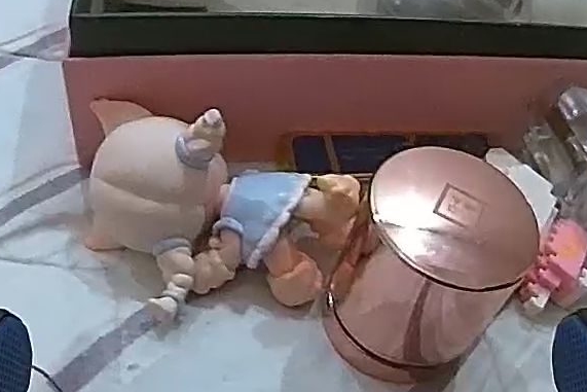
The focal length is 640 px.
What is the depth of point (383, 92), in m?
0.21
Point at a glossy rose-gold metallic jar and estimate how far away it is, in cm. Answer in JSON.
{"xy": [441, 245], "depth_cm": 14.2}
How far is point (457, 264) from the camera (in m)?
0.14
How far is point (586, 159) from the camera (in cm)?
19.5
